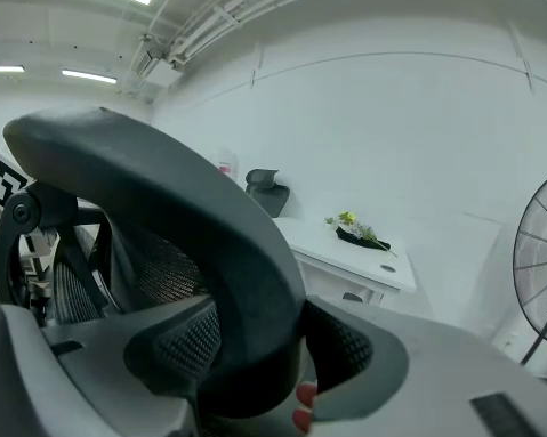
camera to the surface at (337,70) distance pls
[A] 4.16 m
[B] 1.26 m
[C] 2.29 m
[D] 7.55 m
-> B
Can you estimate how far the white desk @ (351,252) is from the surface at (135,85)?
[A] 0.98 m
[B] 1.83 m
[C] 3.40 m
[D] 6.31 m
-> D
How far does the camera sit from the white desk @ (351,252)?
[A] 0.95 m
[B] 1.54 m
-> A
